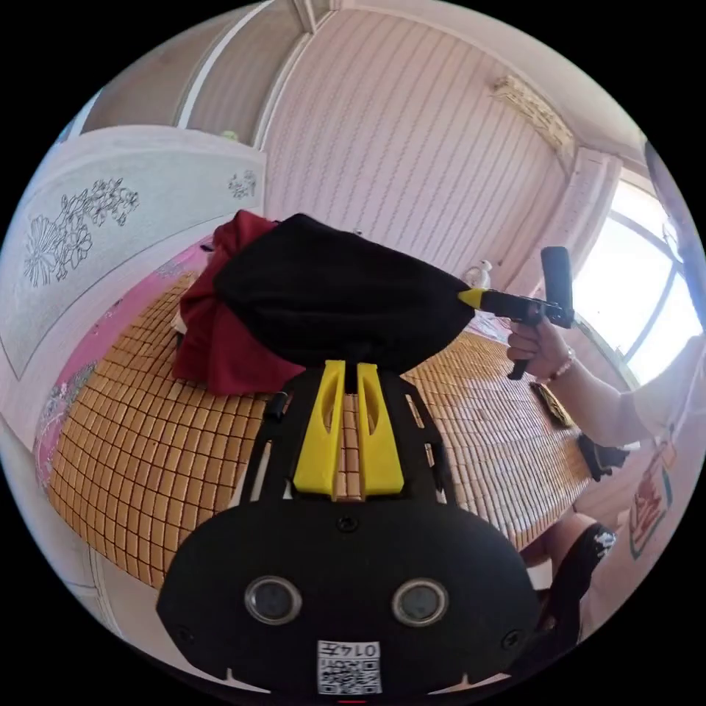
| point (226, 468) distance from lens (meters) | 0.22 |
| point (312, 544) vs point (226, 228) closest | point (312, 544) |
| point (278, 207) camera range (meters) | 1.25 |
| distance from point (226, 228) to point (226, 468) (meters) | 0.36 |
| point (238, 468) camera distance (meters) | 0.22 |
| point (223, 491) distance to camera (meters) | 0.20 |
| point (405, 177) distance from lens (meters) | 1.17 |
